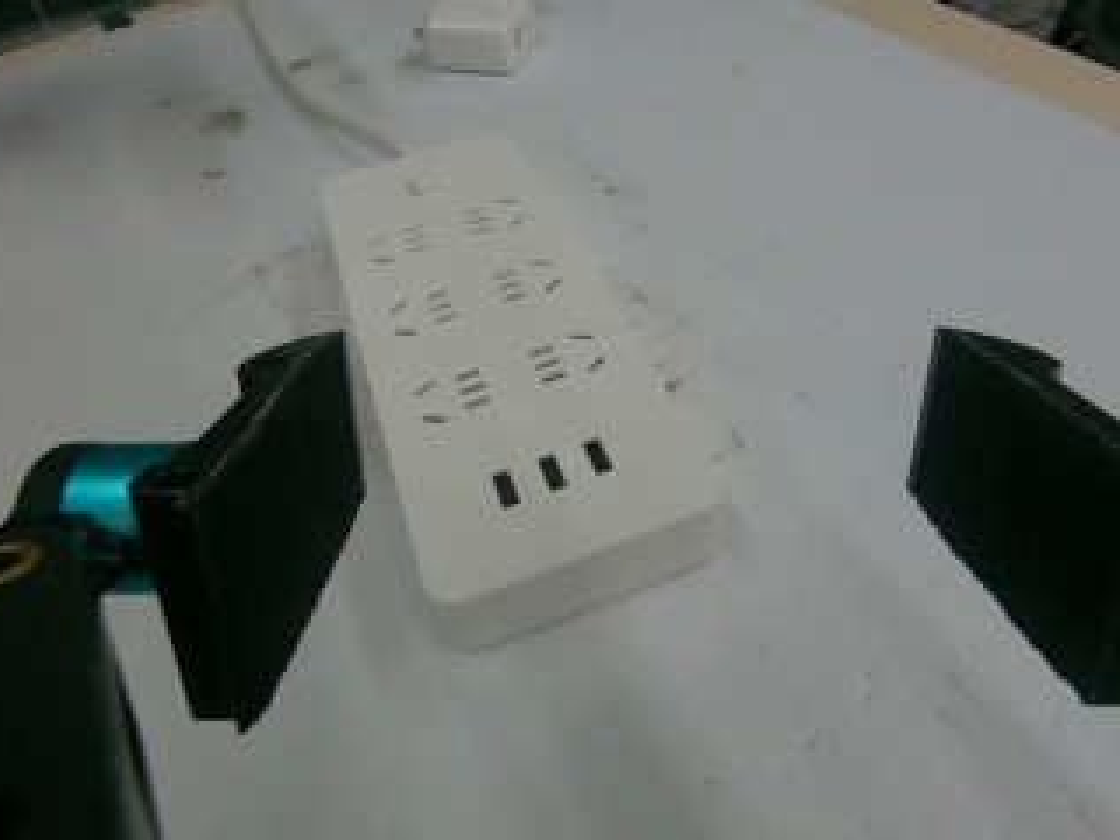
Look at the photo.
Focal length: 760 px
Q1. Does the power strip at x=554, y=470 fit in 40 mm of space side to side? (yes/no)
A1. no

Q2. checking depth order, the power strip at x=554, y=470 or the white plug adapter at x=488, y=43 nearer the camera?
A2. the power strip

